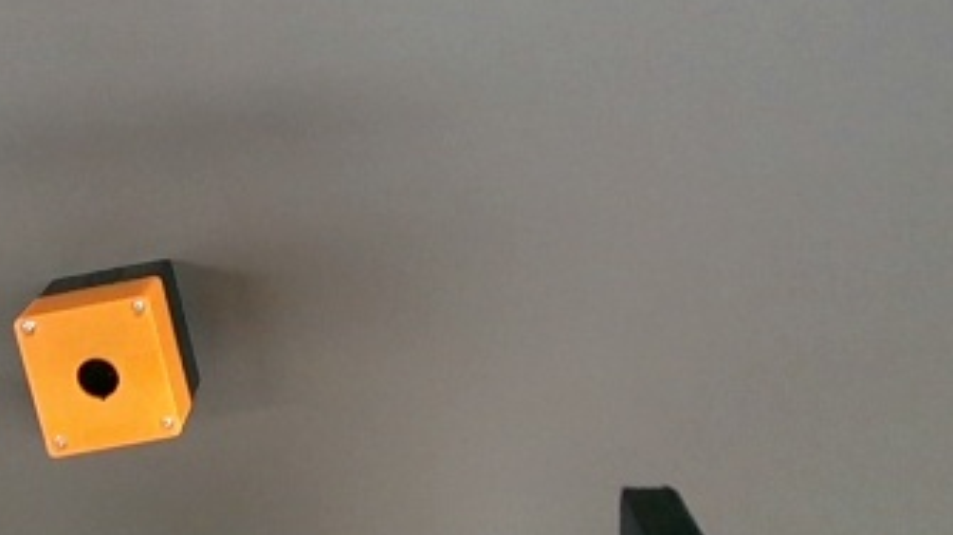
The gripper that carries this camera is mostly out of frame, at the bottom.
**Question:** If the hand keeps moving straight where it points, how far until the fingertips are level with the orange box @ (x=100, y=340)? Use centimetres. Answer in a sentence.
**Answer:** The forward offset of the orange box from the gripper's fingertips along the gripper's pointing direction is 38.5 cm.

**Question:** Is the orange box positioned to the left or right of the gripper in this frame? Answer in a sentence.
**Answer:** Aligning the TCP with the orange box requires a shift to the left.

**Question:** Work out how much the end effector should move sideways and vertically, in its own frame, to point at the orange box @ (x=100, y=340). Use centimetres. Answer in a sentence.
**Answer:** To center the orange box @ (x=100, y=340) on the tool axis, the gripper moves 12.2 cm to the left and 10.2 cm down.

